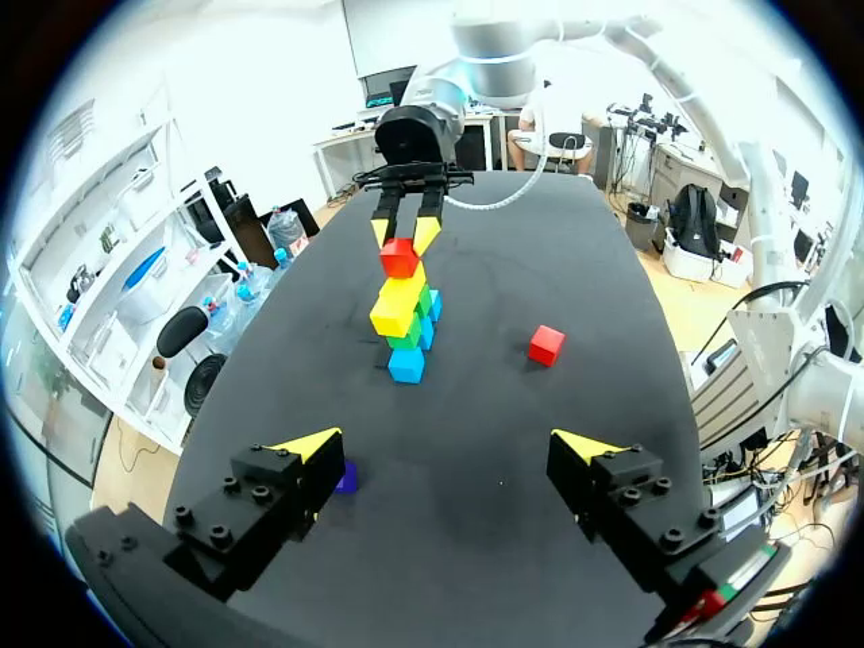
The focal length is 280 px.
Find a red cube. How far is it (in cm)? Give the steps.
Location: (547, 343)
Opposite edges: (538, 361), (552, 330)
Span in the image = √((552 - 538)² + (361 - 330)²) = 34 px
Real span ≈ 3.8 cm
Distance from the camera = focal length · real span / span in the image = 280 · 3.8 / 34 = 31.3 cm
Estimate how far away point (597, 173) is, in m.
2.263
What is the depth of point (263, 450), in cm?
6.8
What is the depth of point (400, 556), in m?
0.196
